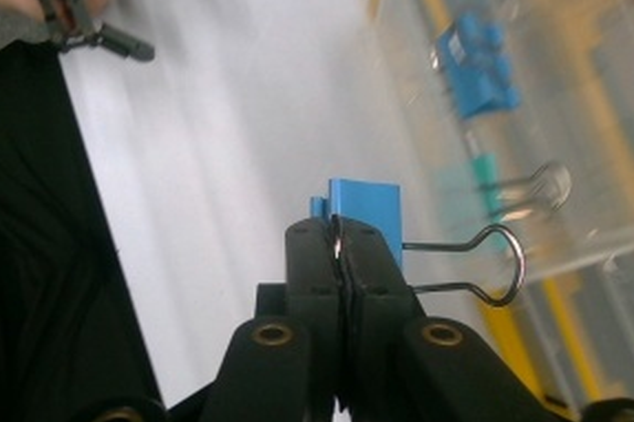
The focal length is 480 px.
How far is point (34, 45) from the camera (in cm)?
53.2
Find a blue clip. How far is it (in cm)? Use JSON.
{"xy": [476, 65], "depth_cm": 21.8}
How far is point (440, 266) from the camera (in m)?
0.435
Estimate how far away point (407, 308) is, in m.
0.084
